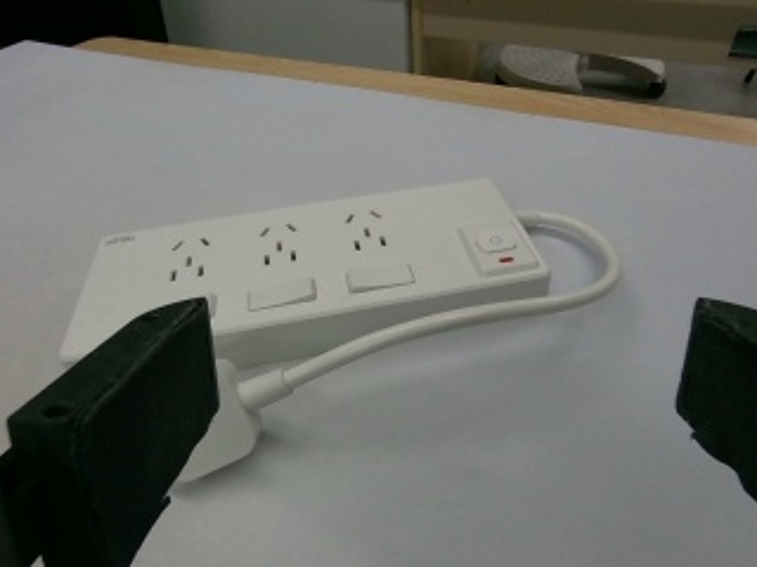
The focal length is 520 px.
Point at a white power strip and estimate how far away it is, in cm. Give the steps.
Location: (320, 272)
Edge pixels: (73, 317), (534, 246)
Apparent size = √((534 - 73)² + (317 - 246)²) = 466 px
Real size ≈ 20.9 cm
Distance = focal length × real size / apparent size = 520 × 20.9 / 466 = 23.3 cm
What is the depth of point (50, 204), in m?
0.34
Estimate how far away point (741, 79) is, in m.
1.90
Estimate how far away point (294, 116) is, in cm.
41.4
